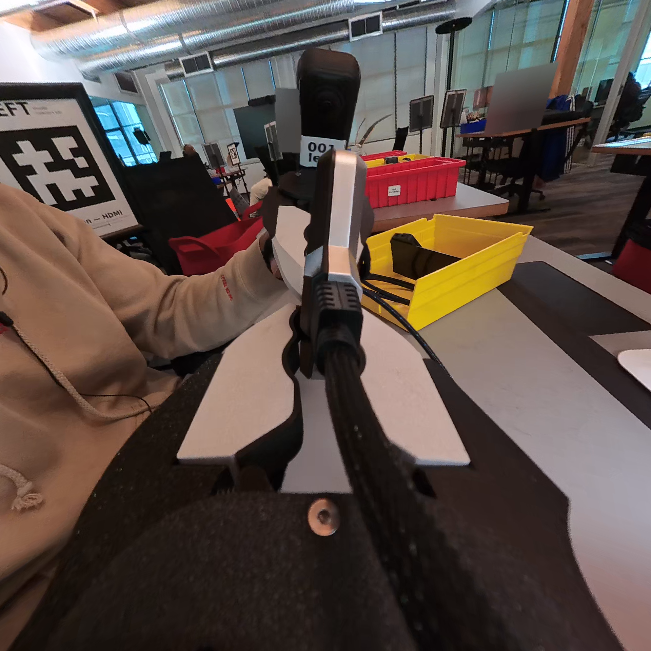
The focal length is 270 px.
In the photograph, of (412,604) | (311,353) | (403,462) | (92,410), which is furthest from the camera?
(92,410)

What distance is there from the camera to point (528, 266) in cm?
57.4

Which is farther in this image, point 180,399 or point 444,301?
point 444,301

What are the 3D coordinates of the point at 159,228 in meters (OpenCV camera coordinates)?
(-0.617, -0.363, 1.018)

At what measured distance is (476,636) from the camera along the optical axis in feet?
0.124

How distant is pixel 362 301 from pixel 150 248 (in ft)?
2.873

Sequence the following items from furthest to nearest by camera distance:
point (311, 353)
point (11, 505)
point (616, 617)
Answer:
1. point (11, 505)
2. point (616, 617)
3. point (311, 353)

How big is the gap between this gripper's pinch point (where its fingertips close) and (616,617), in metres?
0.274

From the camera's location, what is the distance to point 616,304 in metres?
0.433

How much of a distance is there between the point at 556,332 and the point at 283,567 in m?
0.499

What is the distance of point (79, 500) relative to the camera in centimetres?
26.6

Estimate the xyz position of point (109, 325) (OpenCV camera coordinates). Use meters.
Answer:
(-0.281, 0.000, 0.355)

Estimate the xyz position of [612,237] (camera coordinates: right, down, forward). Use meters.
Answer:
(2.334, -0.719, 2.224)

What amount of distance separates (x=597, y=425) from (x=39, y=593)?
55.2 centimetres

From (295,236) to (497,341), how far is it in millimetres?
355

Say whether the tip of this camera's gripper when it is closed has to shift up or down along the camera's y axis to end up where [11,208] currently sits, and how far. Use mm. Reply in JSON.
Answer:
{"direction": "up", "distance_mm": 125}

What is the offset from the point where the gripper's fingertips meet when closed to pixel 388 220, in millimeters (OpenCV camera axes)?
(186, -303, 664)

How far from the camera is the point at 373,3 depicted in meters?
4.406

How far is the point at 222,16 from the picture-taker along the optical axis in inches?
165.89

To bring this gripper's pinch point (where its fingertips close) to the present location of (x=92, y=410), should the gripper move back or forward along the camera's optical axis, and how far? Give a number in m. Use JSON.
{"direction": "forward", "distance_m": 0.164}

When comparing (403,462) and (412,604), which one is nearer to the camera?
(412,604)

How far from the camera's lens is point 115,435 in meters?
0.322

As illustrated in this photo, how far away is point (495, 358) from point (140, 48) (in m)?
6.923

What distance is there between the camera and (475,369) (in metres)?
0.366

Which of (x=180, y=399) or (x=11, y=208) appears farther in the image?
(x=11, y=208)

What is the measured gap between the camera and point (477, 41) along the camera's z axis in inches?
190.40

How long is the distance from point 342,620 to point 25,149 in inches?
34.49
